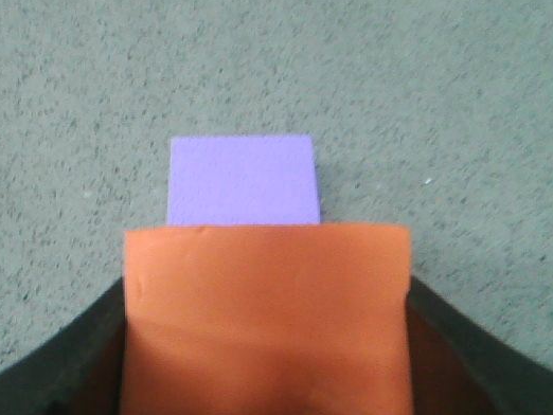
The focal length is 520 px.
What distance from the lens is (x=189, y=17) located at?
332 millimetres

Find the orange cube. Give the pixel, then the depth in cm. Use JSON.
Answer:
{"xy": [266, 342], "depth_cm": 9.9}

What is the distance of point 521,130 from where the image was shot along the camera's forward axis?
29.9cm

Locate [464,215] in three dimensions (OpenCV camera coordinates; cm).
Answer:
(9.8, 0.4, 27.4)

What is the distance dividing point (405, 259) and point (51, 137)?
0.242 meters

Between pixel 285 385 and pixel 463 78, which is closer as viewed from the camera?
pixel 285 385

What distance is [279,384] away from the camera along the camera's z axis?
98 mm

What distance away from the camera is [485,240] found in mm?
268

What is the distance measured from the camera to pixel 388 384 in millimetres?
101

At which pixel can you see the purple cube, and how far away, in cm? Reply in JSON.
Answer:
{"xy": [243, 181], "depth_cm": 21.1}

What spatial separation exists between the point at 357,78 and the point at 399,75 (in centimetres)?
2.6

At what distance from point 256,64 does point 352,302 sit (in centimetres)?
24.0

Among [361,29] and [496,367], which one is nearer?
[496,367]

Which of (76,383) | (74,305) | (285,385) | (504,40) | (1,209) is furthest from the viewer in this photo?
(504,40)

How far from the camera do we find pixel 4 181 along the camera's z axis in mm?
275

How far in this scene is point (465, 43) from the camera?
32.7cm

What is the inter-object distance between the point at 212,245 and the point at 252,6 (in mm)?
275

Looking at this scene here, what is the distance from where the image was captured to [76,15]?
32.9 centimetres

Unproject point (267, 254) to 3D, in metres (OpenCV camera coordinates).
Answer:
(-0.002, 0.009, 0.101)
